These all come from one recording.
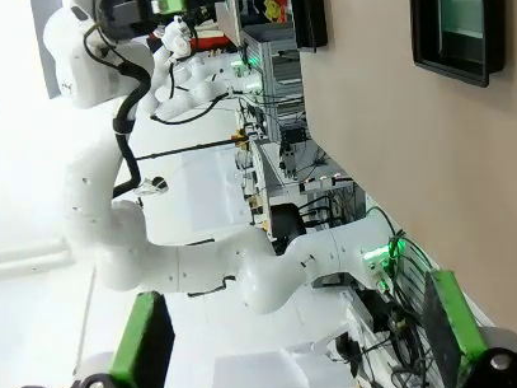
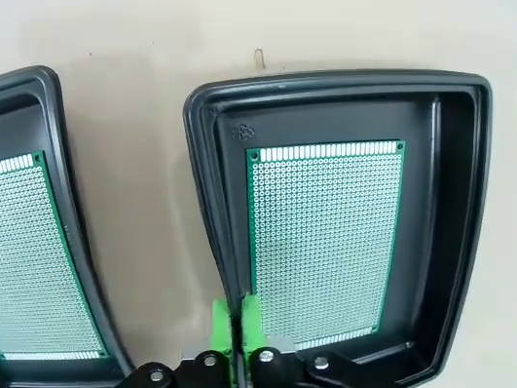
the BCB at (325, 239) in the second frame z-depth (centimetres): 17.4
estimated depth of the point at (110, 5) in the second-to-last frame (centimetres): 59.6
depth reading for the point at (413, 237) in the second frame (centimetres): 18.5
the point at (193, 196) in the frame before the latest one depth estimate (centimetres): 294.0
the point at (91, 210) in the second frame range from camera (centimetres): 14.6
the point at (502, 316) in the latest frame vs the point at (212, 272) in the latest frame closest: point at (212, 272) in the latest frame
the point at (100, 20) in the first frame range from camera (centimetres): 59.9
